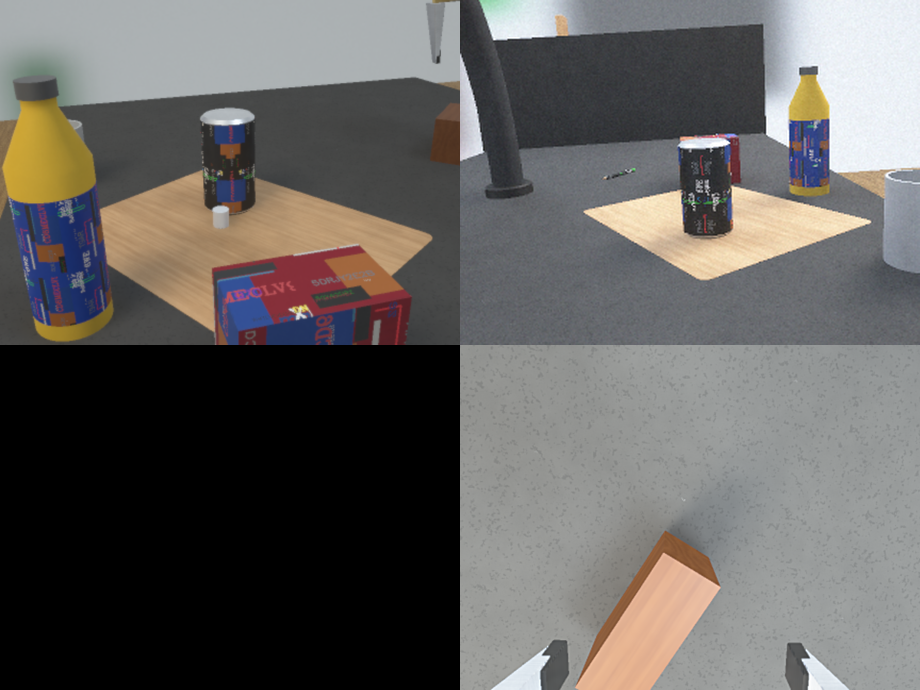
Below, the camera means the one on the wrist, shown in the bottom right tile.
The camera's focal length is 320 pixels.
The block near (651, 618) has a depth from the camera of 218 mm.
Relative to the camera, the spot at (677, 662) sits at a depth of 300 mm.
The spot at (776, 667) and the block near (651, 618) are 159 mm apart.
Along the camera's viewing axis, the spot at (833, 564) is 293 mm out.
